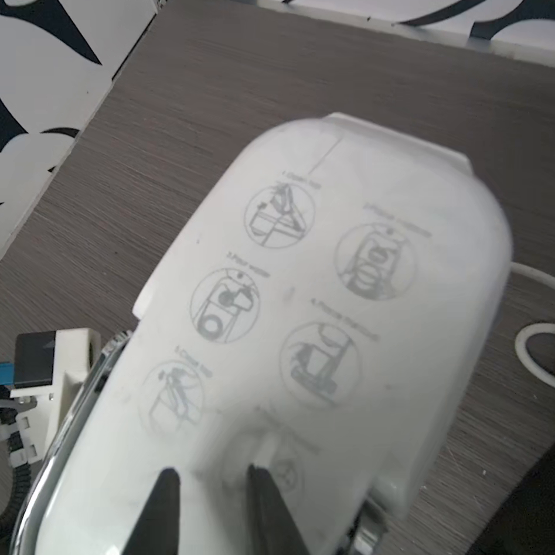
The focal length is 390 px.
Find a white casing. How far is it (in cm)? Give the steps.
Location: (336, 279)
Edges: (137, 326), (429, 466)
Apparent size = sqrt((429 - 137)^2 + (466 - 326)^2) = 324 px
Actual size ≈ 9.0 cm
Distance from the camera = focal length * actual size / apparent size = 390 * 9.0 / 324 = 10.8 cm
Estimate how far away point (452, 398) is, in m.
0.104
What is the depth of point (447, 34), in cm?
41.5
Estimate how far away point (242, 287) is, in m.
0.122
